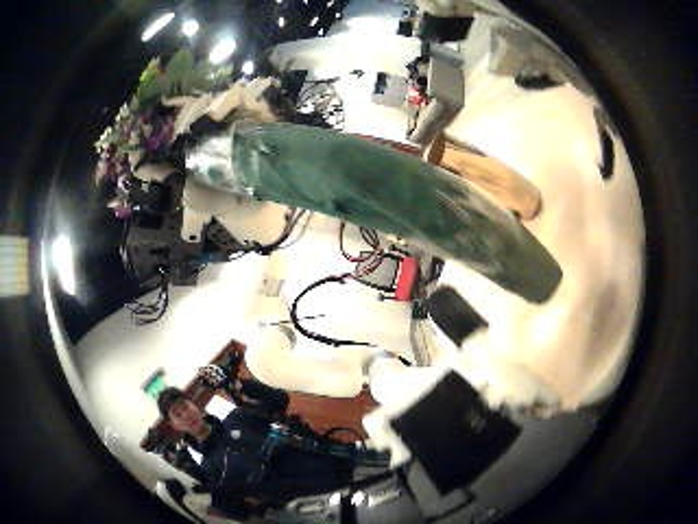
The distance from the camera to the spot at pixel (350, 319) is 212.2 cm.
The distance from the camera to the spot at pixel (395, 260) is 193.8 cm.
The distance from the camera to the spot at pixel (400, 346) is 198.1 cm.
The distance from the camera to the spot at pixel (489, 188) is 23.7 cm.
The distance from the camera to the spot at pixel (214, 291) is 206.9 cm.
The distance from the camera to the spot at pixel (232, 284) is 230.7 cm.
